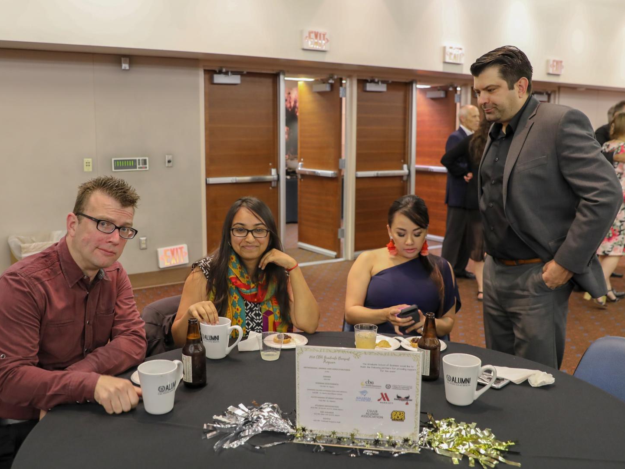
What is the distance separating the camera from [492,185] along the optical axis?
2.48m

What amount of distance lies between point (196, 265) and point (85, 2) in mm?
3387

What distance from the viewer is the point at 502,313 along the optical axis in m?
2.56

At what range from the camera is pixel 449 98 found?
7.96 metres

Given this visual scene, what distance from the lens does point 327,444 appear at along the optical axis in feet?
4.64

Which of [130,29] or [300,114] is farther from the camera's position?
[300,114]

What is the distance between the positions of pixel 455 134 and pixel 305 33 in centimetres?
174

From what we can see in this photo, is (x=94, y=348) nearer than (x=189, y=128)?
Yes

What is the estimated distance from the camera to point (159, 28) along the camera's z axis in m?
5.17

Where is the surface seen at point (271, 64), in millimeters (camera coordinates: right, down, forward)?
(-424, -1738, 6180)

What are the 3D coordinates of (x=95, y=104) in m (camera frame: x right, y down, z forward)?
(-1.95, -1.17, 5.45)

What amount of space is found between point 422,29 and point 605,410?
5.76m

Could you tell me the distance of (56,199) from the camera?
5.39 meters

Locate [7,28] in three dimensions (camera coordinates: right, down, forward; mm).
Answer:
(-2311, -1559, 4592)

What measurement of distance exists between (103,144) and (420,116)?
14.9 ft

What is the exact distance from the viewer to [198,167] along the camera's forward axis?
6.06 m

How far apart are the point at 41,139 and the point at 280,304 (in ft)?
12.3

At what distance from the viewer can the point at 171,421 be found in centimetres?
151

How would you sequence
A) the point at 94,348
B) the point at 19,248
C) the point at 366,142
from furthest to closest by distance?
the point at 366,142
the point at 19,248
the point at 94,348

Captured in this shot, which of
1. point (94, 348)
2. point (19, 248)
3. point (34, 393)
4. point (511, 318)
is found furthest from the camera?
point (19, 248)

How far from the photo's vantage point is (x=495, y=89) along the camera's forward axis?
2320 millimetres

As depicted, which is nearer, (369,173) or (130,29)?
(130,29)

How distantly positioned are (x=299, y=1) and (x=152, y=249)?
9.17 feet
